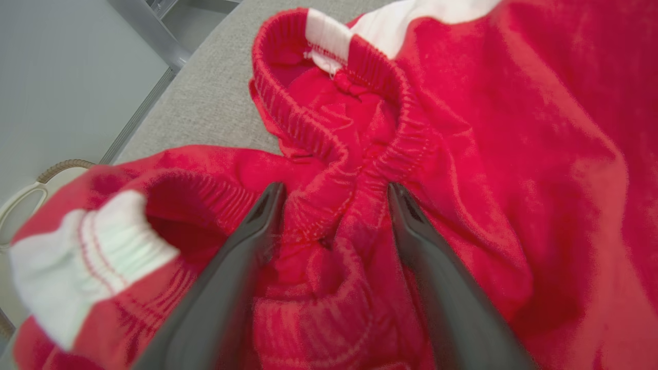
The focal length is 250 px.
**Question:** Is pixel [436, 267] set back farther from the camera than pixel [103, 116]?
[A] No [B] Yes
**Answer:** A

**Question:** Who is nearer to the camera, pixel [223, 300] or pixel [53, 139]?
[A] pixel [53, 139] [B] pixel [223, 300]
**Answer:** B

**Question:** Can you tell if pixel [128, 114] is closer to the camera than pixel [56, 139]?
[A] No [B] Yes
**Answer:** A

